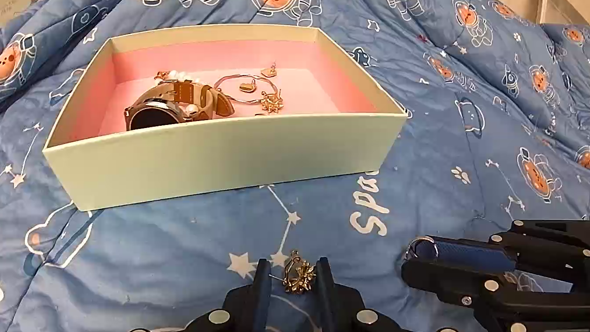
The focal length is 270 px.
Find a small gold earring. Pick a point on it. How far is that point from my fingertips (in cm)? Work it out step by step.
Where the fingertips would meet: at (294, 266), depth: about 13.1 cm
Small gold earring: at (299, 277), depth: about 12.2 cm
Forward = object depth - fingertip depth = 12.2 - 13.1 = -0.9 cm
Right of the fingertips: about 0.2 cm
Down from the fingertips: about 0.3 cm
Total distance = sqrt(forward^2 + right^2 + down^2) = sqrt((-0.9)^2 + 0.2^2 + 0.3^2) = 1.0 cm
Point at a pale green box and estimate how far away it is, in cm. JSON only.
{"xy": [225, 160], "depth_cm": 13.1}
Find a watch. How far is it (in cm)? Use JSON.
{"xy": [172, 107], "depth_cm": 13.3}
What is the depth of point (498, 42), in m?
0.35
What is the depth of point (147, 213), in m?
0.13
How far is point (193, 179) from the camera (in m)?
0.13
